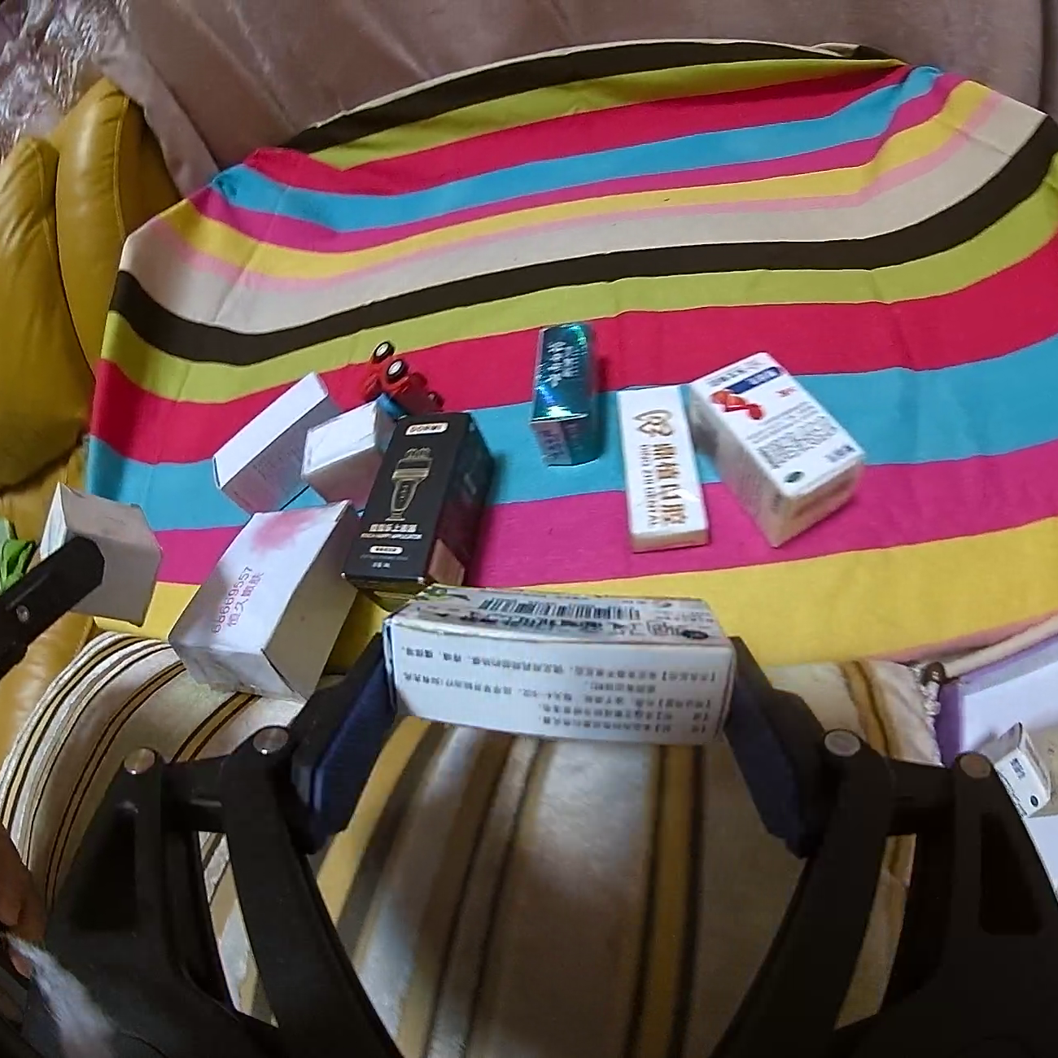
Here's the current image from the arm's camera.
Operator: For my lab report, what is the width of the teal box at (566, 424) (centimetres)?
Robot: Something like 2.9 centimetres.
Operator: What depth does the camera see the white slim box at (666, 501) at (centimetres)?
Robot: I'd estimate 19.7 centimetres.
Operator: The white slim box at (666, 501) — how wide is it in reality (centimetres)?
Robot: Roughly 3.0 centimetres.
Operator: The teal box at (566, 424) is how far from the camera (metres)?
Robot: Roughly 0.214 metres from the viewpoint.
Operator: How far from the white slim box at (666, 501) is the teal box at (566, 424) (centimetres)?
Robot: I'd say 5.4 centimetres.
